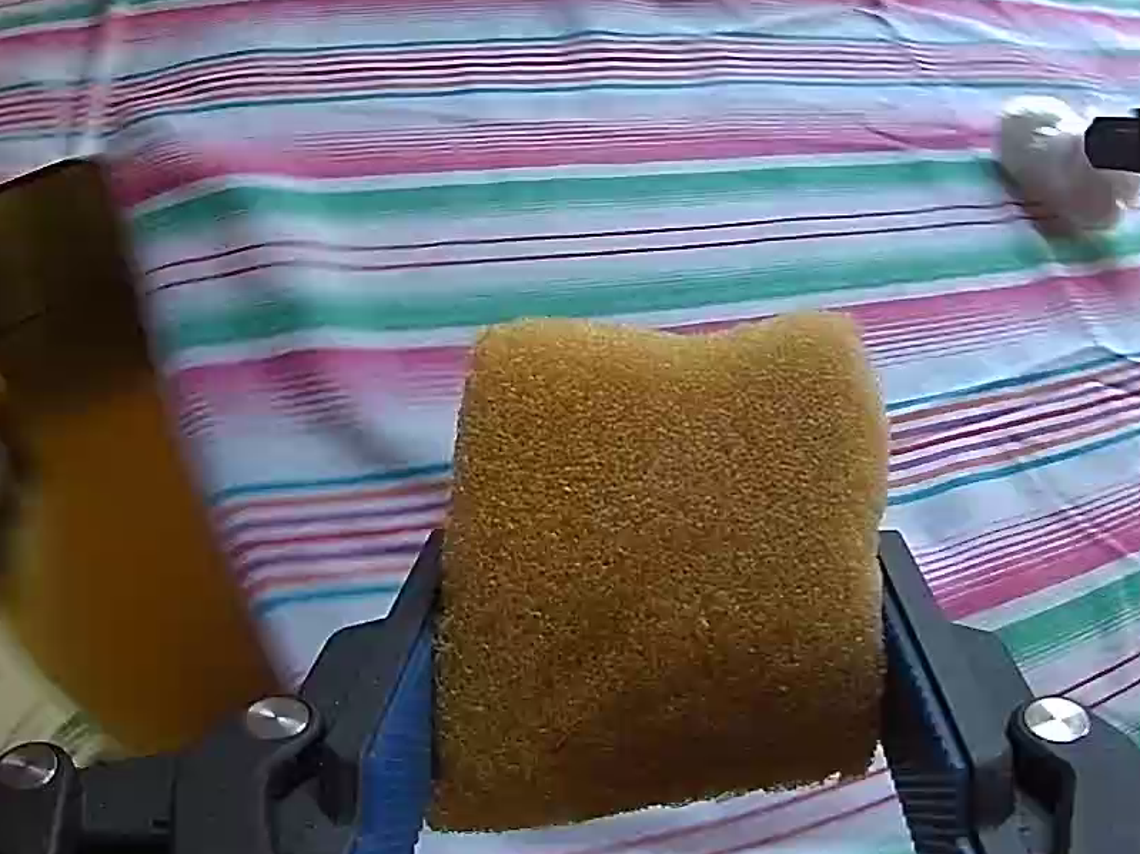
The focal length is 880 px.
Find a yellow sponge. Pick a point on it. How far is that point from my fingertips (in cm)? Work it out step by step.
Where the fingertips would meet: at (662, 545), depth: about 13.1 cm
Yellow sponge: at (662, 562), depth: about 9.4 cm
Ahead = object depth - fingertip depth = 9.4 - 13.1 = -3.7 cm
Right of the fingertips: about 0.0 cm
Down from the fingertips: about -0.8 cm
Distance = sqrt(ahead^2 + right^2 + down^2) = sqrt((-3.7)^2 + 0.0^2 + (-0.8)^2) = 3.8 cm
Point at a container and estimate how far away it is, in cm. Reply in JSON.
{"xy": [84, 405], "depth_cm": 20.8}
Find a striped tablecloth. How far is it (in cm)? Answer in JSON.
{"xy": [612, 120], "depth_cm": 32.0}
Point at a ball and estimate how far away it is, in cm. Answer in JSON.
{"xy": [1062, 170], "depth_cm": 33.2}
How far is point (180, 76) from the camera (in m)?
0.293
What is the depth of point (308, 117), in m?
0.291
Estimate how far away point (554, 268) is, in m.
0.274
